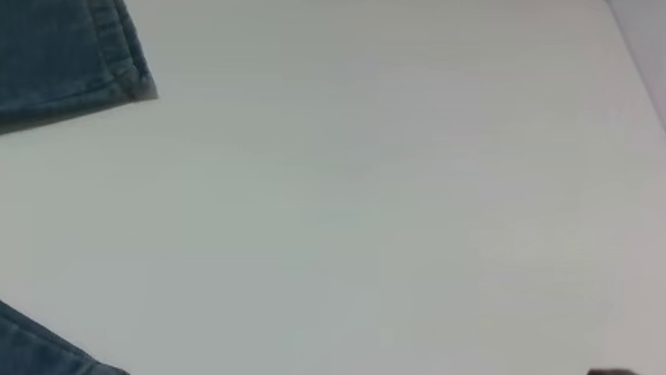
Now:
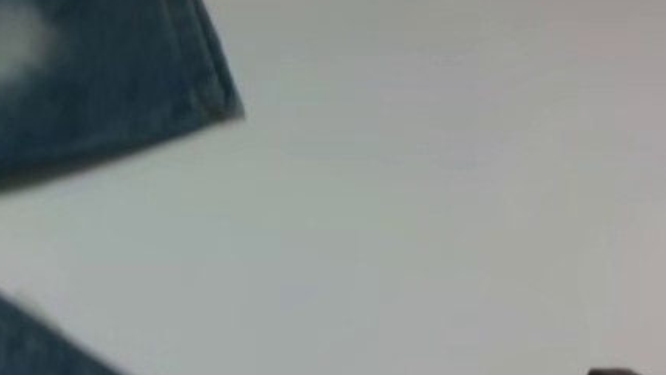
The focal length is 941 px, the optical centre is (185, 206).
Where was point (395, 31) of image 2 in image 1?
[301, 32]
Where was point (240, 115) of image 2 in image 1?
[153, 96]
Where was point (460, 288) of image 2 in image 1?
[356, 252]
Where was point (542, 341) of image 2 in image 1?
[432, 300]
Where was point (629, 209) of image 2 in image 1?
[512, 193]
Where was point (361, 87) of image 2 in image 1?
[268, 76]
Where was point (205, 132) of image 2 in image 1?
[116, 105]
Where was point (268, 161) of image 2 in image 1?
[177, 134]
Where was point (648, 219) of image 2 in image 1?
[529, 201]
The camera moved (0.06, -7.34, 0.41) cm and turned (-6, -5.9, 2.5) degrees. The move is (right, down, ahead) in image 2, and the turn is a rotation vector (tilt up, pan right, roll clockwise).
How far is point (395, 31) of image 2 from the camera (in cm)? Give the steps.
Match in image 1: (301, 32)
Lens distortion: small
Without the rotation = (301, 32) rotated by (6, 5.9, -2.5) degrees = (395, -84)
Shift in y = -84 - 31 = -115 px
Pixels from centre = -84 - 206 = -290 px
Depth = (focal length * move down - pixels from centre * move ahead) / shift = (941 * (-7.34) - (-290) * 0.41) / (-115) = (-6906.94 - (-118.9)) / (-115) = -6788.04 / (-115) = 59.0 cm
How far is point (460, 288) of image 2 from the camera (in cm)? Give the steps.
Match in image 1: (356, 252)
Lens distortion: small
Without the rotation = (356, 252) rotated by (6, 5.9, -2.5) degrees = (458, 143)
Shift in y = 143 - 288 = -145 px
Pixels from centre = 143 - 206 = -63 px
Depth = (focal length * move down - pixels from centre * move ahead) / shift = (941 * (-7.34) - (-63) * 0.41) / (-145) = (-6906.94 - (-25.83)) / (-145) = -6881.11 / (-145) = 47.5 cm
